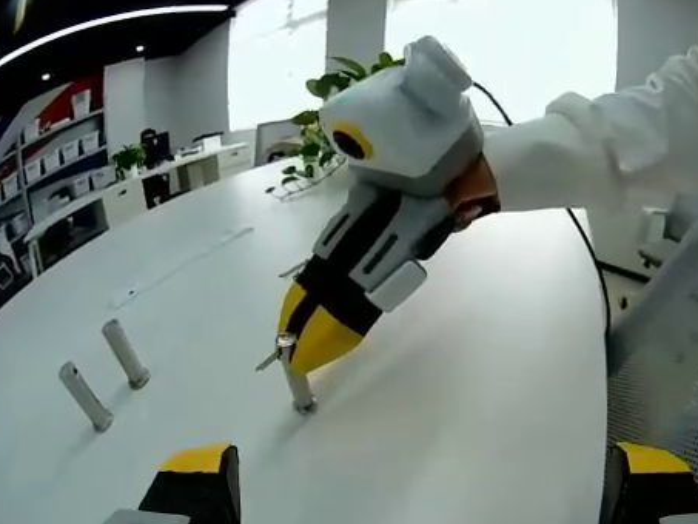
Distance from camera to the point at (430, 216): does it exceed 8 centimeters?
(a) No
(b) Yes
b
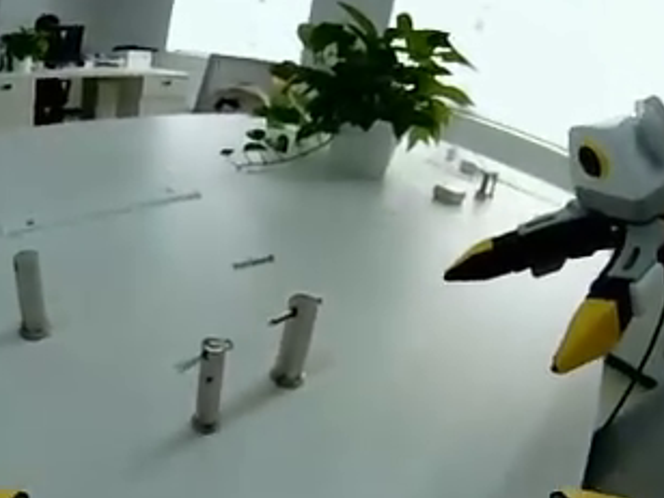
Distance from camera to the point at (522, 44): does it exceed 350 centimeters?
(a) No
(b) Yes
a
